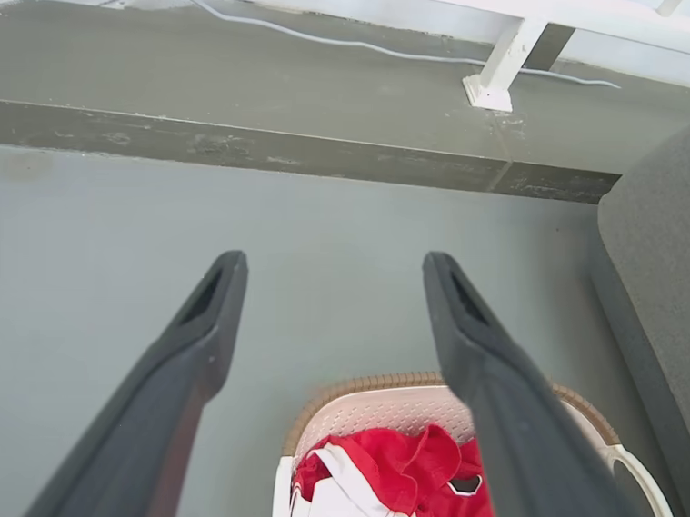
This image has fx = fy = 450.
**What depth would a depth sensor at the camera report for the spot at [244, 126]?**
0.575 meters

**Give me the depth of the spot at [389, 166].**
0.647 meters

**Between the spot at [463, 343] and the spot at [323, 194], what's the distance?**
0.568 meters

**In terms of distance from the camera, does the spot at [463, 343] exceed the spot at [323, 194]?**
No

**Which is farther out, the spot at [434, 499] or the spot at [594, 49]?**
The spot at [594, 49]

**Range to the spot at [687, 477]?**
0.459 meters

